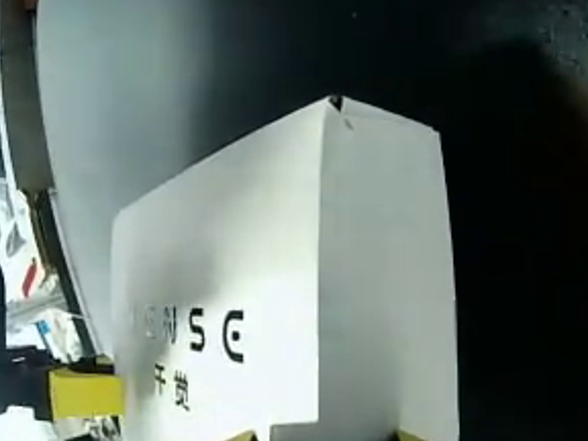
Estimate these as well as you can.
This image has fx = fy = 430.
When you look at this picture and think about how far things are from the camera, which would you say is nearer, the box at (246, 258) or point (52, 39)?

the box at (246, 258)

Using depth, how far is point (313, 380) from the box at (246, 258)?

41 mm

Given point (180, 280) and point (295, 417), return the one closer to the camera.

point (295, 417)

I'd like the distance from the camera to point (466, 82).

109 mm

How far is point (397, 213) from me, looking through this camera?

107 mm

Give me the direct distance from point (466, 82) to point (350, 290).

66 mm

